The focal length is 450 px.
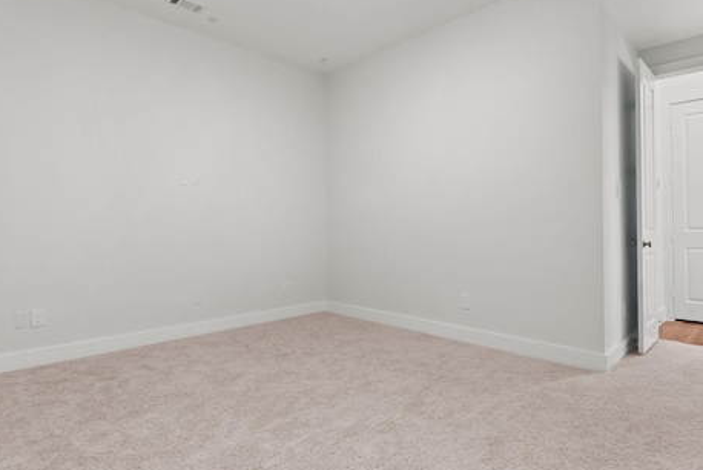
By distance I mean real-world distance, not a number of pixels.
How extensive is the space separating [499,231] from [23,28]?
13.1 ft

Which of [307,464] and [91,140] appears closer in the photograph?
[307,464]

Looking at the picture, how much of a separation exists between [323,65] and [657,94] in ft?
12.4

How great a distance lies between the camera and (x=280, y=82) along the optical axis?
16.8 feet

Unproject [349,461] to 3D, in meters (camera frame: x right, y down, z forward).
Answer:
(0.00, 0.98, 1.96)

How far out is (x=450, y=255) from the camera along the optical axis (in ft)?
13.6

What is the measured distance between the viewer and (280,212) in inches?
203

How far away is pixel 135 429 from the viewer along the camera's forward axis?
235 cm

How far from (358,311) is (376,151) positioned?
181 centimetres

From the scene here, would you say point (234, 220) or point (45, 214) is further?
point (234, 220)

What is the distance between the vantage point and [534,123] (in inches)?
136

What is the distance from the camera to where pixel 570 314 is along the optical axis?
10.7 feet

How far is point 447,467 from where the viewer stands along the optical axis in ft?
6.16

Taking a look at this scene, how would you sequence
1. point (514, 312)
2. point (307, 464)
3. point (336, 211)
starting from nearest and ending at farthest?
point (307, 464) < point (514, 312) < point (336, 211)

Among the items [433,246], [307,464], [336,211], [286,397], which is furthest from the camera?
[336,211]

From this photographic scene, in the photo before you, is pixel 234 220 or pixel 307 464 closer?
pixel 307 464

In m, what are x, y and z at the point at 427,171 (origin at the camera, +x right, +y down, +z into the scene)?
(0.76, -0.63, 4.33)

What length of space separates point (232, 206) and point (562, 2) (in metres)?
3.51

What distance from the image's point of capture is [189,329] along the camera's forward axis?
4368mm

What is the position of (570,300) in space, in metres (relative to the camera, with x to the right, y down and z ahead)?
(1.66, 0.49, 3.27)

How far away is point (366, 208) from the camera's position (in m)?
5.03

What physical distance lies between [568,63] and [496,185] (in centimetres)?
107

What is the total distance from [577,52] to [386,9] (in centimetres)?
166
